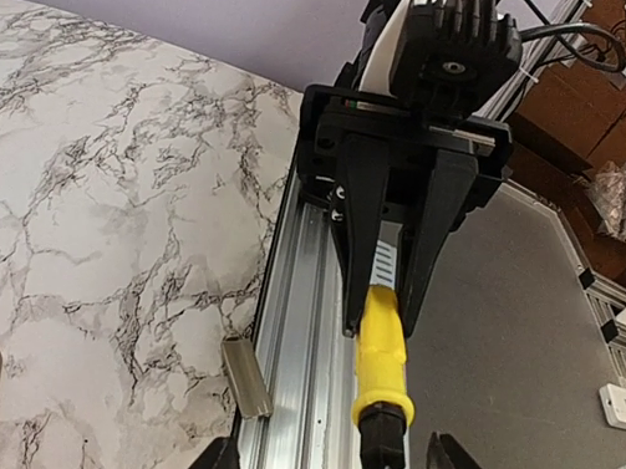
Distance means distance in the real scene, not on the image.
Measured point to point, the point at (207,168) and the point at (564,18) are 57 cm apart.
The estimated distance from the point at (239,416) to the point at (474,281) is 33 cm.
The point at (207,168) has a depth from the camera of 42 cm.
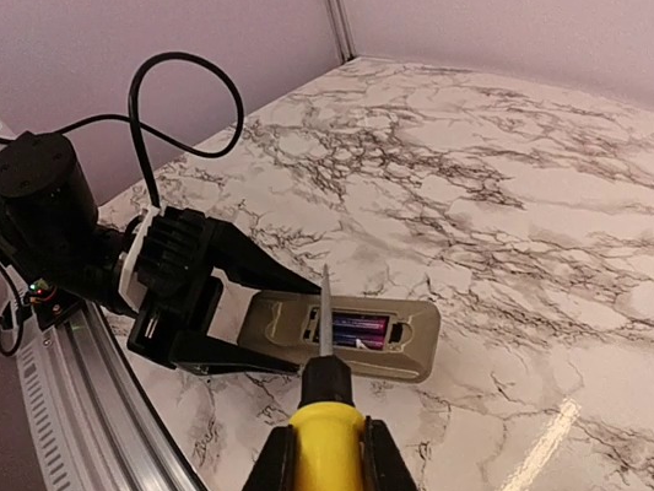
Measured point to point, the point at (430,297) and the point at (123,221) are 46 cm apart.
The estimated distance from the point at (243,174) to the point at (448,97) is 34 cm.
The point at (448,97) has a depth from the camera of 63 cm.
